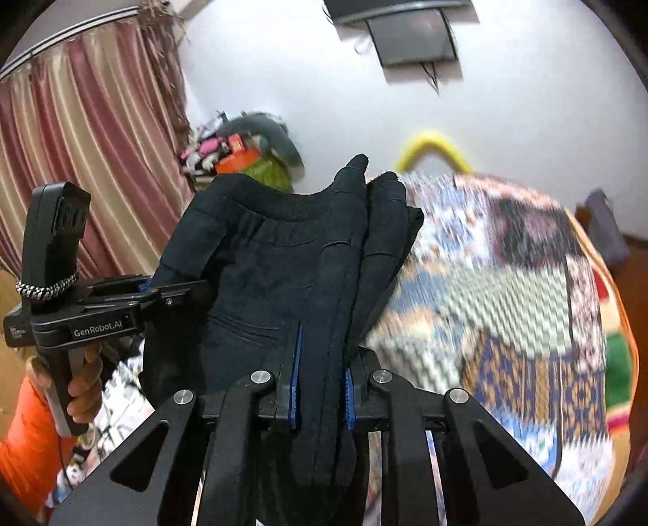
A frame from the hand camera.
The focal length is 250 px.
[request] Are the camera and point (148, 172) separated by more than 0.5 meters? True or false?
[reply] True
[request] Depth reading at point (120, 255)? No need to be exact.
[reply] 1.21 meters
[request] Relative to point (398, 410), how far back does the patchwork-patterned bed @ (506, 300) sit? No need to be exact.
[reply] 0.27 meters
[request] distance camera point (416, 321)
No need to be exact.
[reply] 0.34 meters
[request] Camera distance of point (500, 362)? No need to be exact.
[reply] 0.26 meters
[request] What's the depth to point (186, 269)? No need to be exact.
[reply] 0.17 meters
